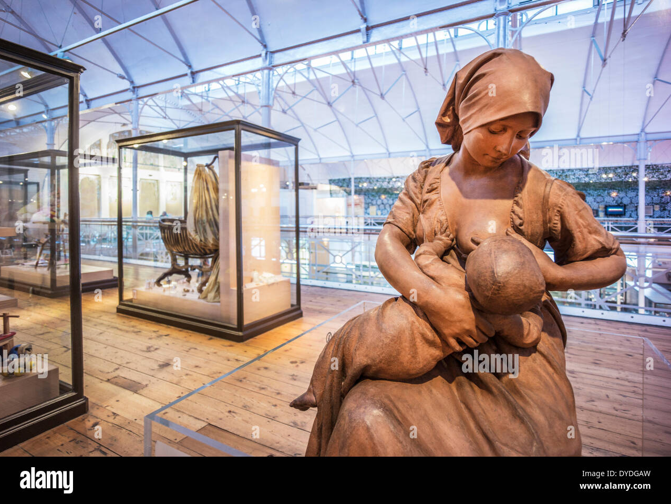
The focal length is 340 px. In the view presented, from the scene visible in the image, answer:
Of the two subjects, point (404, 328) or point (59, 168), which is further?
point (59, 168)

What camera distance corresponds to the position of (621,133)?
707cm

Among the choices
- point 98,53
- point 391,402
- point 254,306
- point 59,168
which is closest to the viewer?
point 391,402

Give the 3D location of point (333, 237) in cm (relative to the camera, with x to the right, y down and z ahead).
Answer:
(-3, -27, 617)

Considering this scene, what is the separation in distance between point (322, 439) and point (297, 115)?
11942 millimetres

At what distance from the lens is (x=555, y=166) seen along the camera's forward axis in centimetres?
797

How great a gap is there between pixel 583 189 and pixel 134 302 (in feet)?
25.8

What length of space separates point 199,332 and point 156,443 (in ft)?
9.54

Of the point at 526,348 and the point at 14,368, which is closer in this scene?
the point at 526,348

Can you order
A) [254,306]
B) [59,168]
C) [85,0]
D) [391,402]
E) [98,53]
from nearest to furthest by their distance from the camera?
[391,402] → [59,168] → [254,306] → [85,0] → [98,53]

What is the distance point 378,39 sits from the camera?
17.6 ft

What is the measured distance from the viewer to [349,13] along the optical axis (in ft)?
17.9

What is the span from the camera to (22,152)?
2.56 meters

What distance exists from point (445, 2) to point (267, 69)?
321 cm

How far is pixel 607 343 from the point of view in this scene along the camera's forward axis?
2920 mm

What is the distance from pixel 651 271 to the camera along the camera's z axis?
3896 millimetres

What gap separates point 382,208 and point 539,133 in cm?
433

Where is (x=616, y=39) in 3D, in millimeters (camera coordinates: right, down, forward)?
(4864, -3669, 5942)

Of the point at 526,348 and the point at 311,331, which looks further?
the point at 311,331

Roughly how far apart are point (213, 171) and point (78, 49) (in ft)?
21.0

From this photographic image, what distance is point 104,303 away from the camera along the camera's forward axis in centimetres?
509

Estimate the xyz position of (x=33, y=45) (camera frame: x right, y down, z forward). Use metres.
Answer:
(-6.01, -4.11, 6.83)
